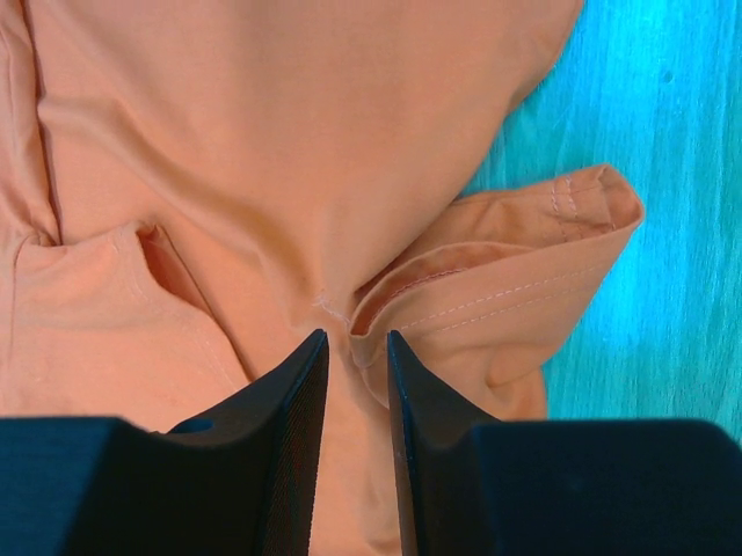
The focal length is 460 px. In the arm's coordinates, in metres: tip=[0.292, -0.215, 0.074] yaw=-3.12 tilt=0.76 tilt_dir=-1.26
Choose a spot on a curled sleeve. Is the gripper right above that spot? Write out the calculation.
Curled sleeve: at (522, 266)
Spot straight below the gripper: (360, 330)
Gap right in the image ≈ 0.052 m
Gap up in the image ≈ 0.020 m
Image right, in the arm's axes = (cos(yaw), sin(yaw)) = (cos(-3.12), sin(-3.12)) = (-1.000, -0.022)
Image up, in the arm's axes = (-sin(yaw), cos(yaw)) = (0.022, -1.000)
Move = gap right × image right + gap up × image up = 0.052 × (-1.000, -0.022) + 0.020 × (0.022, -1.000) = (-0.052, -0.021) m
Target = tip + move = (0.292, -0.215) + (-0.052, -0.021) = (0.240, -0.236) m
Length of the move = √((-0.052)² + (-0.021)²) = 0.056 m
Lined up (within 0.02 m)? 0.056 ≥ 0.02, so no
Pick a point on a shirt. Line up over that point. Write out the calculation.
Shirt: at (290, 139)
Spot straight below the gripper: (360, 330)
Gap right in the image ≈ -0.046 m
Gap up in the image ≈ 0.071 m
Image right, in the arm's axes = (cos(yaw), sin(yaw)) = (cos(-3.12), sin(-3.12)) = (-1.000, -0.022)
Image up, in the arm's axes = (-sin(yaw), cos(yaw)) = (0.022, -1.000)
Move = gap right × image right + gap up × image up = -0.046 × (-1.000, -0.022) + 0.071 × (0.022, -1.000) = (0.048, -0.070) m
Target = tip + move = (0.292, -0.215) + (0.048, -0.070) = (0.340, -0.285) m
Length of the move = √(0.048² + (-0.070)²) = 0.085 m
Already lined up (within 0.02 m)? 0.085 ≥ 0.02, so no
